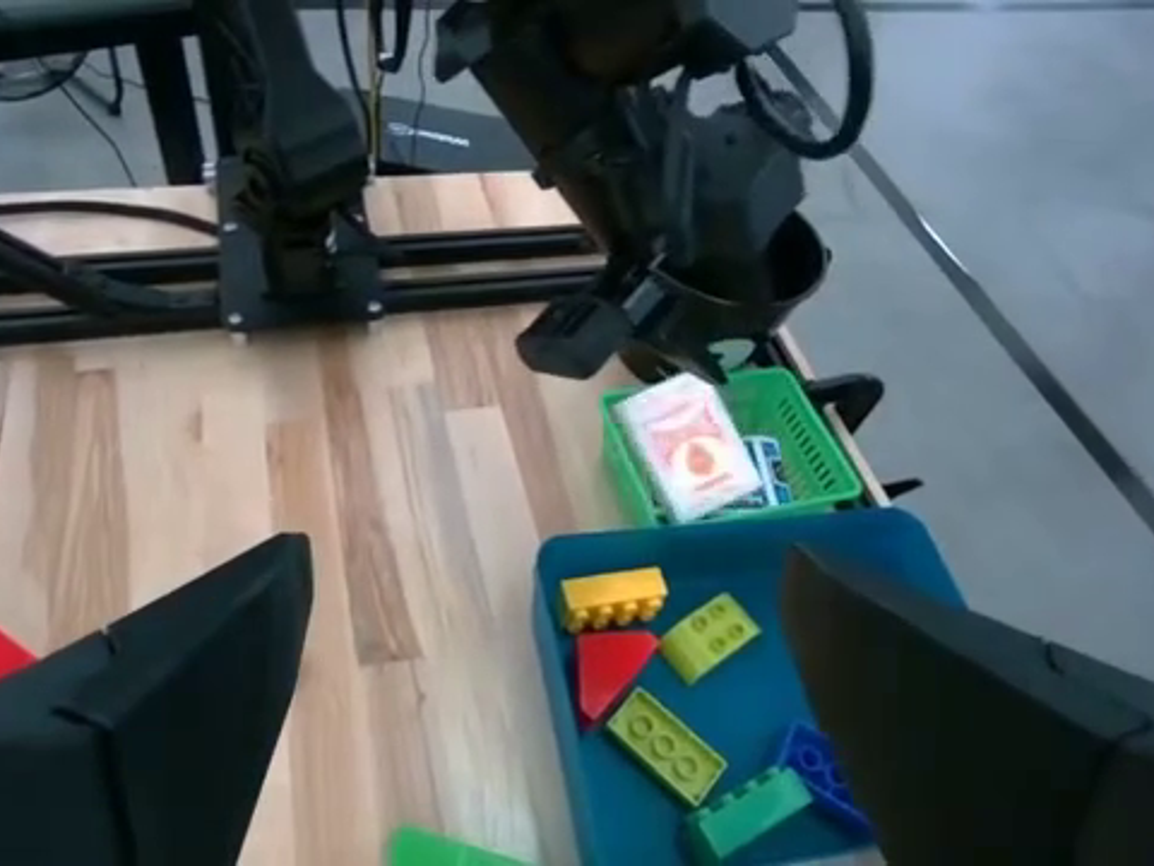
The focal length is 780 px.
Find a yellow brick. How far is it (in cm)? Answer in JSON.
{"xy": [621, 597], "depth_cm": 47.5}
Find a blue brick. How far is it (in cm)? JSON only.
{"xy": [806, 756], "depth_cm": 44.2}
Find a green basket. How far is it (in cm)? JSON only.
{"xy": [775, 412], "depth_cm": 57.7}
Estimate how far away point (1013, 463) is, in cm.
177.1
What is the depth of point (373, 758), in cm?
43.8
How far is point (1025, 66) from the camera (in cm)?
293.7
